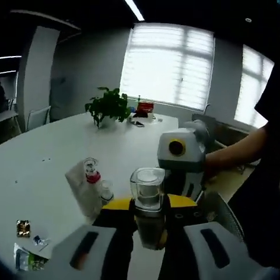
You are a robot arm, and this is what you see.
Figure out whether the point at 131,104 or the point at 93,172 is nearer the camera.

the point at 93,172

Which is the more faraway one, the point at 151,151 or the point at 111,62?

the point at 111,62

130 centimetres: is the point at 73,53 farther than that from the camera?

yes

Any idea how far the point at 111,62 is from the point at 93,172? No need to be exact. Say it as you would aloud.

two hundred sixty-five centimetres

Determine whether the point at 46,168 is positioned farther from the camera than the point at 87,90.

no

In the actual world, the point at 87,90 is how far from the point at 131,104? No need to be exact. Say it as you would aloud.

one hundred fifteen centimetres

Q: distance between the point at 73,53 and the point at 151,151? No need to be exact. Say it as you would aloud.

three hundred thirty-one centimetres

